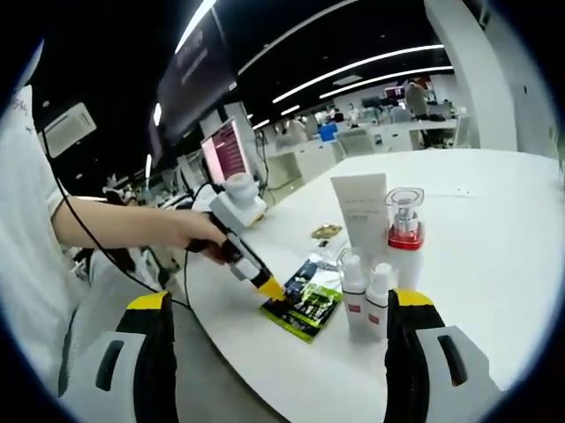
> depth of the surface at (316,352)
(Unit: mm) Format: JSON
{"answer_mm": 190}
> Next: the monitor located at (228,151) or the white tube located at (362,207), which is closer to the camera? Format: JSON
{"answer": "white tube"}
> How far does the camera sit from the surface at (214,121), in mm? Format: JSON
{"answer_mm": 4310}
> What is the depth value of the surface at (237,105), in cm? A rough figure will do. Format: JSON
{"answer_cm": 437}
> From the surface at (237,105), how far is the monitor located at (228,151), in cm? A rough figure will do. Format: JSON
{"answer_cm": 467}
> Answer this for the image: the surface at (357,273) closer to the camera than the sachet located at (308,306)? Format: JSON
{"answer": true}
